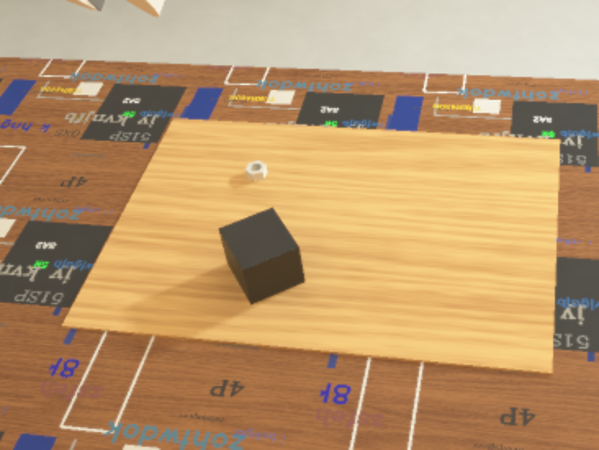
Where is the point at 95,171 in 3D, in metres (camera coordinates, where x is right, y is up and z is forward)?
(-0.179, 0.048, 0.818)

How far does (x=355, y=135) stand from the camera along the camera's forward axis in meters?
0.807

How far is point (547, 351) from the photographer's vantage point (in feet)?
2.006

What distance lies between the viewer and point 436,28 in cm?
254.6

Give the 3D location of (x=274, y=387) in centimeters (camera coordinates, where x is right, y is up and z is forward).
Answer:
(-1.7, -11.0, 62.4)

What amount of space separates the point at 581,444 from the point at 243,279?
0.261 meters

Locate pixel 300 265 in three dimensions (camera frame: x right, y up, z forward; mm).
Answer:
(1, -30, 673)

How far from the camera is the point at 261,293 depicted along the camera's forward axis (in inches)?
26.52

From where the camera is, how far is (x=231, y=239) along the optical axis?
0.674 m

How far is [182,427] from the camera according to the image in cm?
61.0

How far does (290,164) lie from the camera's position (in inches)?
31.04

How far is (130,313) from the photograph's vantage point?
27.04 inches

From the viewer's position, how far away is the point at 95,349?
66.9 centimetres
